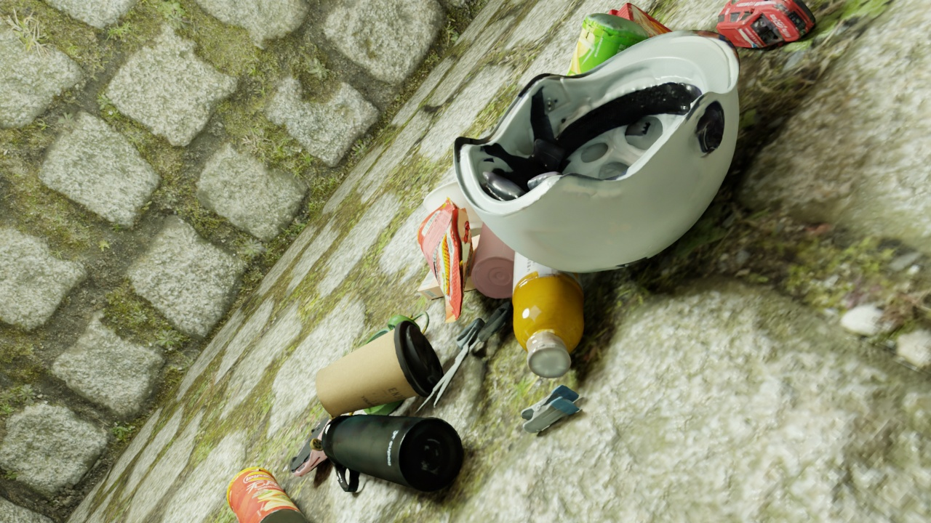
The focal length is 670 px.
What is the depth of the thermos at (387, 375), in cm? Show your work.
Edges: (325, 410), (432, 346)
Real span across the line of sight ≈ 14.6 cm
Span in the image = √((432 - 325)² + (410 - 346)²) = 125 px
Distance from the camera = focal length × real span / span in the image = 670 × 14.6 / 125 = 78.3 cm
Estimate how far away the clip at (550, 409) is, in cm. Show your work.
Edges: (523, 425), (579, 395)
Real span across the line of sight ≈ 5.4 cm
Span in the image = √((579 - 523)² + (425 - 395)²) = 64 px
Distance from the camera = focal length × real span / span in the image = 670 × 5.4 / 64 = 56.5 cm
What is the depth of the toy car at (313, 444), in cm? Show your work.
Edges: (331, 419), (293, 474)
Real span across the line of sight ≈ 9.4 cm
Span in the image = √((331 - 293)² + (474 - 419)²) = 67 px
Distance from the camera = focal length × real span / span in the image = 670 × 9.4 / 67 = 94.0 cm
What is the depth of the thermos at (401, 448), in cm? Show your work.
Edges: (322, 447), (464, 454)
Real span across the line of sight ≈ 15.4 cm
Span in the image = √((464 - 322)² + (454 - 447)²) = 142 px
Distance from the camera = focal length × real span / span in the image = 670 × 15.4 / 142 = 72.7 cm
